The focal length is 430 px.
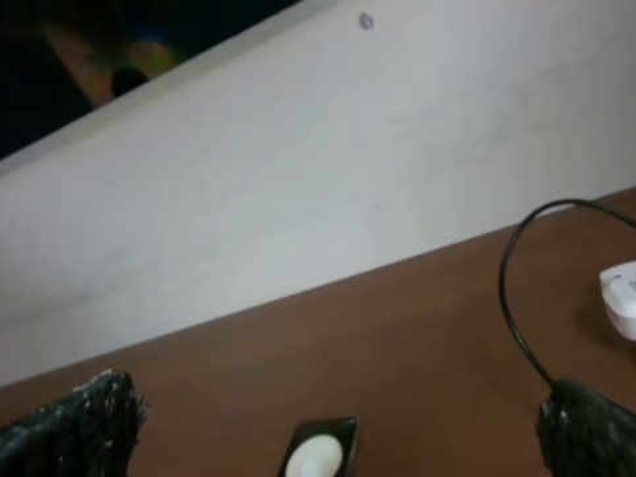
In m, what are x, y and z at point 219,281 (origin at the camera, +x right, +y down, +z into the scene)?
(-0.168, 0.074, 0.753)

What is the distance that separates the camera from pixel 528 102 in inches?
21.54

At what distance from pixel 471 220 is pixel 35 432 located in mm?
626

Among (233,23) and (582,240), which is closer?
(582,240)

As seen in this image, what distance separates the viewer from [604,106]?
1.743 feet

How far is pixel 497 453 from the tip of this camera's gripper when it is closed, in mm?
298

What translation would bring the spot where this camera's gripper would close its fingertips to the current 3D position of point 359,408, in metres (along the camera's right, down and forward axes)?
(0.037, 0.139, 0.341)

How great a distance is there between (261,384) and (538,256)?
1.261 ft

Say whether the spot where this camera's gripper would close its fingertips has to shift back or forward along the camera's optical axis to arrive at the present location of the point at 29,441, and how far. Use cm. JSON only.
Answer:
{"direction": "back", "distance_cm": 2.8}

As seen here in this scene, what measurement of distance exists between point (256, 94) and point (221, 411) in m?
0.421

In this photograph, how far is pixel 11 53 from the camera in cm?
65.6

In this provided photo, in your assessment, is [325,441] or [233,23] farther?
[233,23]

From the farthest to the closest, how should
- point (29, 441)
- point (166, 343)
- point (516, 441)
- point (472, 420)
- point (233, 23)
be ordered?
point (166, 343) > point (233, 23) > point (472, 420) > point (516, 441) > point (29, 441)

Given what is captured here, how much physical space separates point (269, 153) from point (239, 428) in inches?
14.64

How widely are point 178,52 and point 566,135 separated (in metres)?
0.543

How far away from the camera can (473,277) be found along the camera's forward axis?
0.546 meters

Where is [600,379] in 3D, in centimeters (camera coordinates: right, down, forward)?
(23.3, 11.7, 33.8)

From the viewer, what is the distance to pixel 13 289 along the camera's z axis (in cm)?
84.2

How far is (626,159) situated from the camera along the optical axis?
1.815 feet

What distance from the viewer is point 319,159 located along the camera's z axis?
629 mm

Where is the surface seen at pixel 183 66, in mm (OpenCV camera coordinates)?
(-187, -240, 610)

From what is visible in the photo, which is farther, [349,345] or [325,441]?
[349,345]

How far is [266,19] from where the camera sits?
56.3 cm

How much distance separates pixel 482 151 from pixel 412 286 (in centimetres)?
21.2

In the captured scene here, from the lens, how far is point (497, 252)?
574mm

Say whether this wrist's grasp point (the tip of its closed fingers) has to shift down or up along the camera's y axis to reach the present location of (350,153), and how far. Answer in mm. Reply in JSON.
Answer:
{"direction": "up", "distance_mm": 158}

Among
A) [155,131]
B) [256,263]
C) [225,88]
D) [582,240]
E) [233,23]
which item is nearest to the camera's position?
[582,240]
